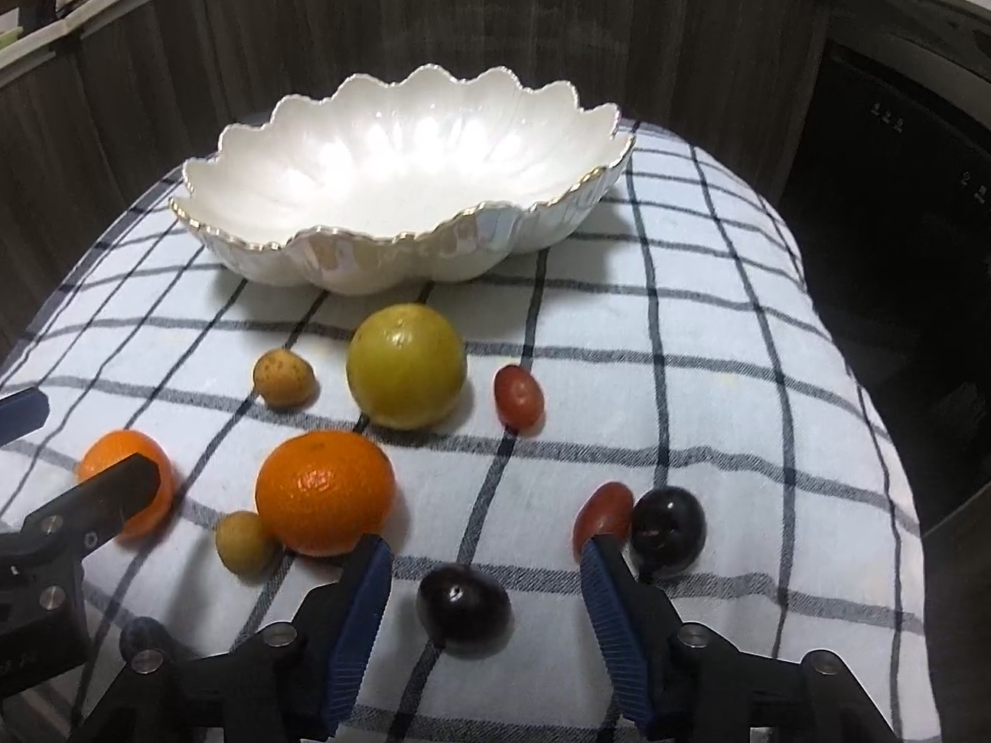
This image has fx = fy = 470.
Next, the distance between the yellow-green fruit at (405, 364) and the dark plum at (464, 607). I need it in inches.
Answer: 3.3 in
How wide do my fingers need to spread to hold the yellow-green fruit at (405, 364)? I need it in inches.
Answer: 1.8 in
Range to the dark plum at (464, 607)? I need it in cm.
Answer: 12.4 cm
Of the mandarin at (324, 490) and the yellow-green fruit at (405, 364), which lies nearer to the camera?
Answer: the mandarin
